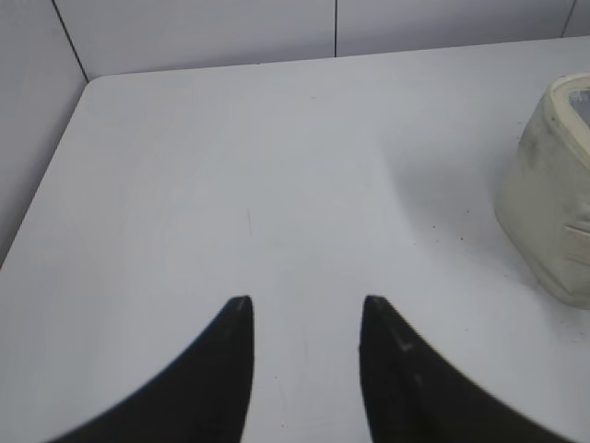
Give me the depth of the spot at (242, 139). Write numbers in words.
Fifty-eight centimetres.
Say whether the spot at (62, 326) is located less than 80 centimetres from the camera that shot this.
Yes.
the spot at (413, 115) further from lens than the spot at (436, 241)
Yes.
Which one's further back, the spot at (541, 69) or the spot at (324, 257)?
The spot at (541, 69).
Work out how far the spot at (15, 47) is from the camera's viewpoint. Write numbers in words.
Fifty-three centimetres.
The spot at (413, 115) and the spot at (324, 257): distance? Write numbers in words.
Twenty-six centimetres.
